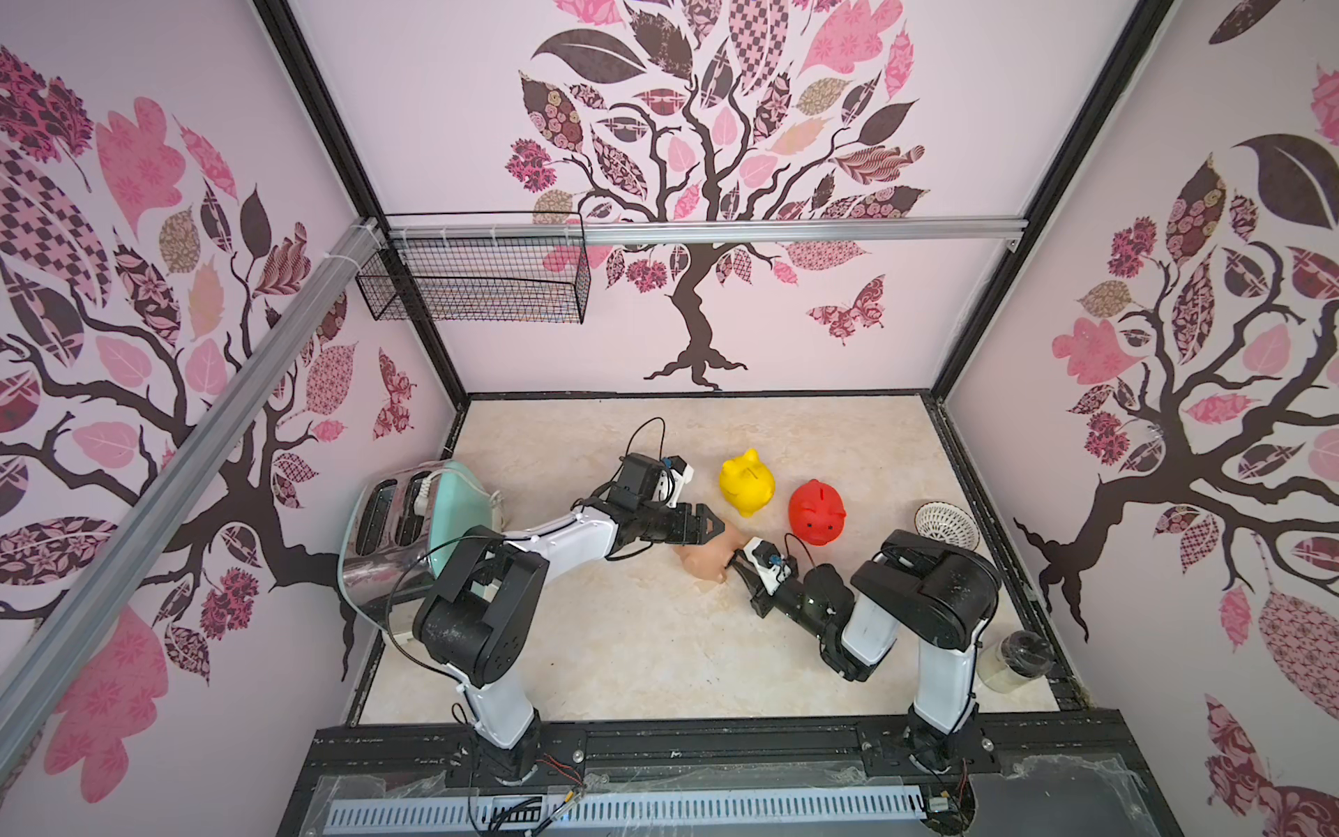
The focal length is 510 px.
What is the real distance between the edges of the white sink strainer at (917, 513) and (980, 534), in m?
0.11
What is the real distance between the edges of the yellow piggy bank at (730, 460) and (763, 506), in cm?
10.9
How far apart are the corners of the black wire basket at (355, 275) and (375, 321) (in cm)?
7.9
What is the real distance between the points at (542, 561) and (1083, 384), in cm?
90.6
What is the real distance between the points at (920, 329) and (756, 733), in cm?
91.8
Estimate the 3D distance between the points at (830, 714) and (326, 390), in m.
0.95
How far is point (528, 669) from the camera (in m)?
0.84
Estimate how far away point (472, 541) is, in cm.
50.8
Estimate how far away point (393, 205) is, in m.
0.91
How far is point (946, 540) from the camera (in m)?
0.97
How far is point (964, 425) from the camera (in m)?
1.21
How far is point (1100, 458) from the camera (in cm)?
81.3
